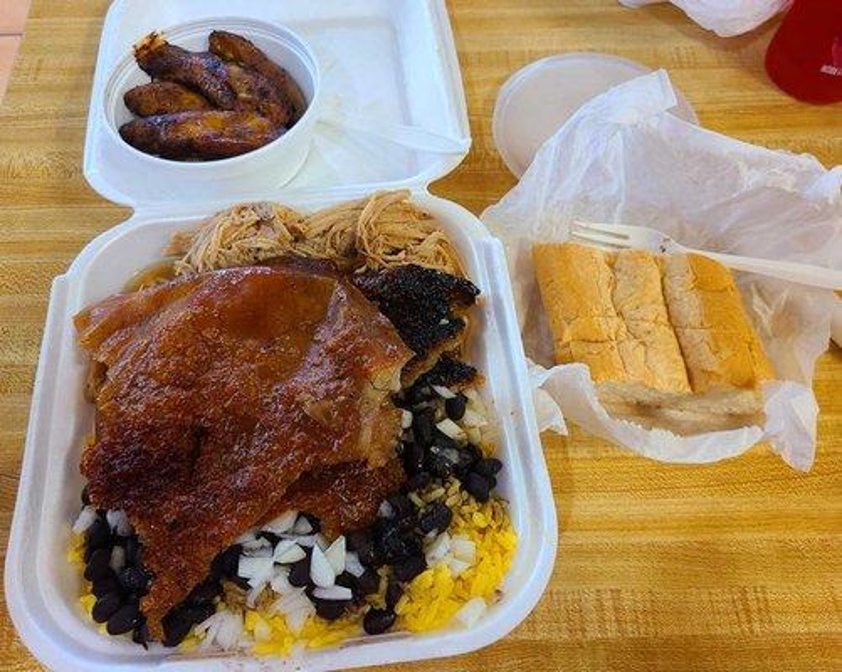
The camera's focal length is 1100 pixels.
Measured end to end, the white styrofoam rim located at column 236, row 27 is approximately 11.9 cm.
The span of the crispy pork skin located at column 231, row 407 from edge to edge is 13.5 cm.
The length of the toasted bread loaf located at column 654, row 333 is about 13.0 cm.
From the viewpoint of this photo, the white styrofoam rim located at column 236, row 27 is 60.4 cm away.
